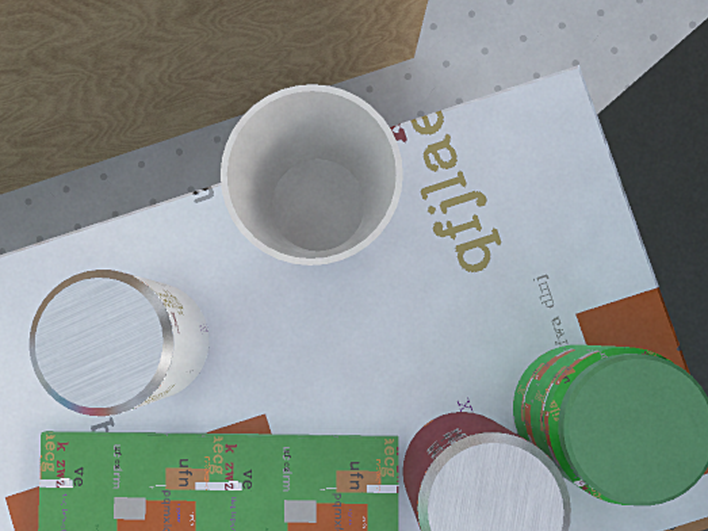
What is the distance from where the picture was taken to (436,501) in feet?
1.393

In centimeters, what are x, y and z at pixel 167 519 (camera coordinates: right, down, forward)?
(-10.3, 14.0, 53.3)

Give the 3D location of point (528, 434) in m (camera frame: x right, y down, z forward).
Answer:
(0.089, 0.086, 0.504)

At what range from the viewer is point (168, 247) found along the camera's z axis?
554 millimetres

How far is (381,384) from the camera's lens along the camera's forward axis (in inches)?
21.62

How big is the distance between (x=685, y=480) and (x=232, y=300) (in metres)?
0.256

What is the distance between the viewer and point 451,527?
424mm

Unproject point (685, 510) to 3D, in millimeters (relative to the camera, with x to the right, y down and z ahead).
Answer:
(181, 134, 546)

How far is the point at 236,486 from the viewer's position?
21.04 inches

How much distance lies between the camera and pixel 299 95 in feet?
1.483

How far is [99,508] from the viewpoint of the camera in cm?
53.3

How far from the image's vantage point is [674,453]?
0.428 metres

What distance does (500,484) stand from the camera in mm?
425
